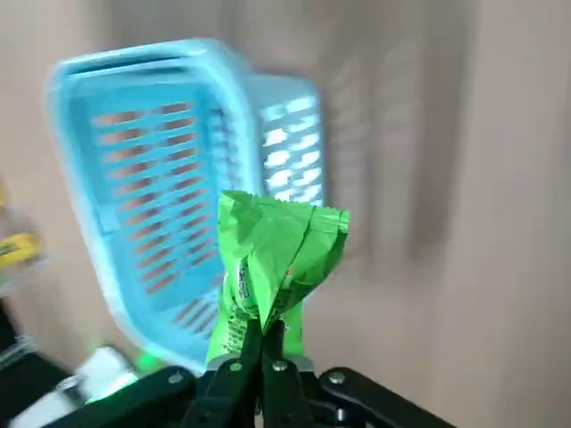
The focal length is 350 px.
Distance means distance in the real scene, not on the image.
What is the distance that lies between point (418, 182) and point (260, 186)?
0.20 metres

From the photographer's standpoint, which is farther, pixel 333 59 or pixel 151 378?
pixel 333 59

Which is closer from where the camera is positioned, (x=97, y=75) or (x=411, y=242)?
(x=97, y=75)

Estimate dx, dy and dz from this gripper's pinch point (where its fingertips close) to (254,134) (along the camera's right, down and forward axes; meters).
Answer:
(-0.012, -0.108, 0.072)

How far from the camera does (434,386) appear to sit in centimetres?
46.2

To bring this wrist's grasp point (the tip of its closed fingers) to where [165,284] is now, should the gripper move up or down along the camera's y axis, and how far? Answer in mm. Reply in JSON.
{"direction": "down", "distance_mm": 34}

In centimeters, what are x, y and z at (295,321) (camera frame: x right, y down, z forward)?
(0.4, 4.6, 15.0)

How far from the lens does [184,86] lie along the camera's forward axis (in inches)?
15.97

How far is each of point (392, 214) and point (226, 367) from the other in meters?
0.33

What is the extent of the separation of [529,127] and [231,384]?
0.33 metres

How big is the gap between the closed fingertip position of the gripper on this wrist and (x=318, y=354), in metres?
0.44

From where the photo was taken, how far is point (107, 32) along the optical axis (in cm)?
52.3

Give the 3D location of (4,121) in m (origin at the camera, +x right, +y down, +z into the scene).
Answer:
(-0.663, -0.220, 0.805)

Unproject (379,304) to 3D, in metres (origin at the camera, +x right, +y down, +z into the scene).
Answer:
(0.123, 0.118, 0.456)

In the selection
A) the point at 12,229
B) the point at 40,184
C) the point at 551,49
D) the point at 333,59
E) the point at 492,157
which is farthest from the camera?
the point at 12,229

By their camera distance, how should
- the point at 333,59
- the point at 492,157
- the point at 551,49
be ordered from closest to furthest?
the point at 551,49
the point at 492,157
the point at 333,59

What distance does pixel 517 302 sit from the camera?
36.4 cm

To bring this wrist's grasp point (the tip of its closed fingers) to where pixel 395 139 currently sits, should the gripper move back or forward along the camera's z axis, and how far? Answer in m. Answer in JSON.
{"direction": "forward", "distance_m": 0.209}

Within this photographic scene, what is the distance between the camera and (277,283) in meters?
0.14

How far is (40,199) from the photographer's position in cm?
86.2

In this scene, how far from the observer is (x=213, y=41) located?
0.43 m

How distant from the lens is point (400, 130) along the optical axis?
1.177 ft

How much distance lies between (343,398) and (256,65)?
398 mm

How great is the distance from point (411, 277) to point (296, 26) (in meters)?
0.32

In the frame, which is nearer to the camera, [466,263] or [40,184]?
[466,263]

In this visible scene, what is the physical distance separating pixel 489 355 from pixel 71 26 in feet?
2.53

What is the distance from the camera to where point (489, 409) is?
43.2 centimetres
